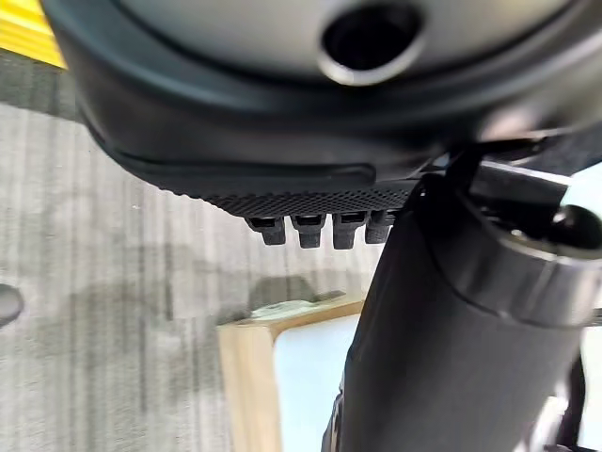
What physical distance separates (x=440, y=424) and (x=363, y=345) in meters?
0.027

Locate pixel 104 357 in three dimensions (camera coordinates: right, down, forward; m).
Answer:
(-0.321, 0.183, 0.438)

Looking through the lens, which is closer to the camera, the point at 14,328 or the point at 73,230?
the point at 14,328

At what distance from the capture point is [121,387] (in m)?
0.445

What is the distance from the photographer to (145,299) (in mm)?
486

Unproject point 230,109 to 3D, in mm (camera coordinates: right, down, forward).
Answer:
(-14, -22, 49)

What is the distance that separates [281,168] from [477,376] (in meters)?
0.065

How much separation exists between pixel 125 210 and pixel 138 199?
0.030m

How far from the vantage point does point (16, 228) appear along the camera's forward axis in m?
0.399

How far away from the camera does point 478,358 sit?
6.4 centimetres

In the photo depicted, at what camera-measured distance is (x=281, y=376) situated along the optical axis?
436mm

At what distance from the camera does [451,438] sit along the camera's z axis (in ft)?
0.243

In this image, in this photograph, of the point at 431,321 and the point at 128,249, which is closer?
the point at 431,321

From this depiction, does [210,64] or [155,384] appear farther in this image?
[155,384]

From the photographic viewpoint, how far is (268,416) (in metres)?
0.468

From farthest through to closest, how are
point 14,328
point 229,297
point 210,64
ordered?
1. point 229,297
2. point 14,328
3. point 210,64

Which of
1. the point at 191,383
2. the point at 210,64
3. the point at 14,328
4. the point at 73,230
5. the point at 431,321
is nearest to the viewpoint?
the point at 210,64

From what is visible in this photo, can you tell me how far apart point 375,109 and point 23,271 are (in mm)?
548

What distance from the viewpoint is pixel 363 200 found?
8.7 cm

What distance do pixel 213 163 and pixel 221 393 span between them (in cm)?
59.2

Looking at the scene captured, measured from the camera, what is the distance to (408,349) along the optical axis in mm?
72

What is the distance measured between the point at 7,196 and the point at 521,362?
591 mm

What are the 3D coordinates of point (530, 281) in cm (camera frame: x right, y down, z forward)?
(4.1, 0.8, 5.4)
